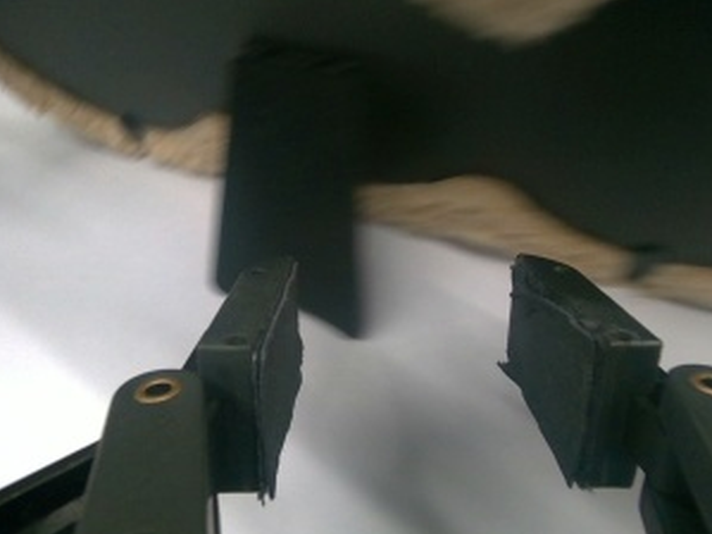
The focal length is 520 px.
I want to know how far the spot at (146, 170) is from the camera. 20.0cm
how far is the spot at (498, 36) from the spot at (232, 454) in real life 9.6cm
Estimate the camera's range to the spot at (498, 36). 10.9cm
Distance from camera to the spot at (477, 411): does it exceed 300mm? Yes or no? no
